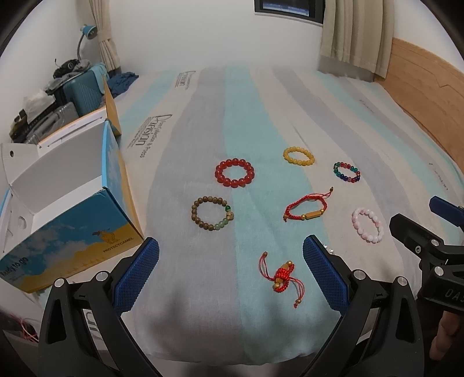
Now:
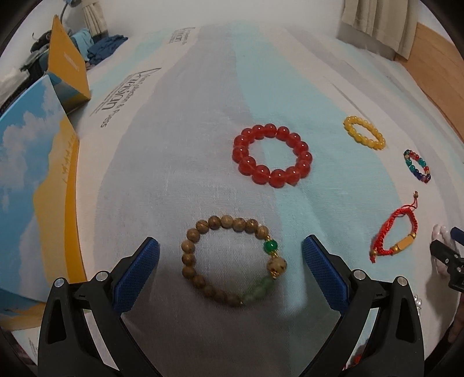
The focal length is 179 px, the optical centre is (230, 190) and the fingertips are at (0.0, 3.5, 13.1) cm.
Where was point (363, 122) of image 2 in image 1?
[300, 149]
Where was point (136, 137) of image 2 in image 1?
[165, 166]
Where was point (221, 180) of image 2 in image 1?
[209, 185]
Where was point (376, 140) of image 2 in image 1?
[307, 159]
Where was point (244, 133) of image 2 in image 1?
[221, 163]
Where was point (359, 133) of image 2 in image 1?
[291, 158]
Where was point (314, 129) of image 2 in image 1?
[261, 160]
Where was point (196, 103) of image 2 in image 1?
[198, 147]
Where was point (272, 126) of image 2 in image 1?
[236, 159]
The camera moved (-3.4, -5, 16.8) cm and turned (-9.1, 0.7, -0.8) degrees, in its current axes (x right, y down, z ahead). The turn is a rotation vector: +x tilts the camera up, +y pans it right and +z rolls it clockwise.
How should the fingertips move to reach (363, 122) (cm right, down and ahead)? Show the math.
In image 1: (300, 149)
Lens distortion: too large to triangulate
Depth: about 18.9 cm
Right of the camera: about 19.0 cm
Down from the camera: about -9.8 cm
From the fingertips = (right, down, depth) - fingertips = (19.0, -9.8, 18.9) - (0.0, 3.5, 13.1) = (19.0, -13.3, 5.8) cm
Between the fingers? no
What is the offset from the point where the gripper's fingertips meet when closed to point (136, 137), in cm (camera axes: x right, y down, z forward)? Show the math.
In image 1: (165, 166)
Lens distortion: too large to triangulate
Depth: about 17.2 cm
Right of the camera: about -10.4 cm
Down from the camera: about -5.9 cm
From the fingertips = (right, down, depth) - fingertips = (-10.4, -5.9, 17.2) - (0.0, 3.5, 13.1) = (-10.4, -9.4, 4.1) cm
Between the fingers? no
